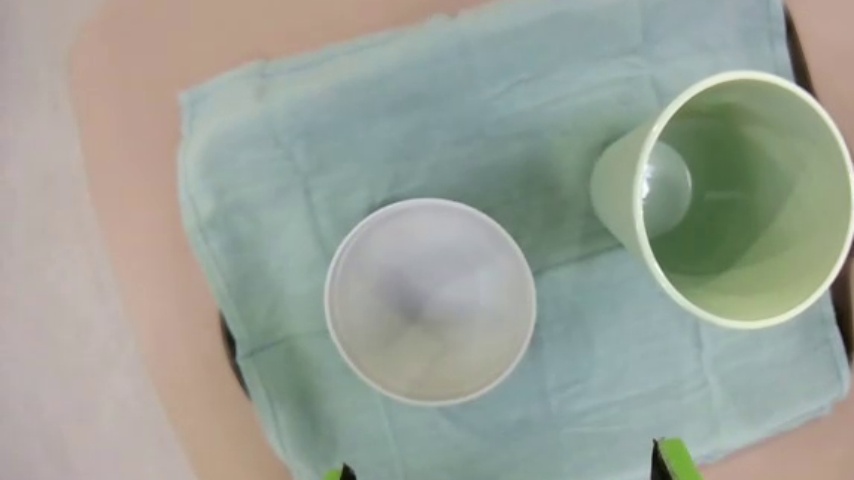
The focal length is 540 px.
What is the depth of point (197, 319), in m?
0.33
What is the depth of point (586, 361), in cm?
34.2
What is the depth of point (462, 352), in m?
0.32
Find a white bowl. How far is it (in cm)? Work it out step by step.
Pixel: (428, 288)
Endpoints: (325, 301), (535, 301)
Span in the image = 535 − 325 = 210 px
Physical span ≈ 11.8 cm
Depth = focal length × physical span ÷ span in the image = 540 × 11.8 ÷ 210 = 30.3 cm
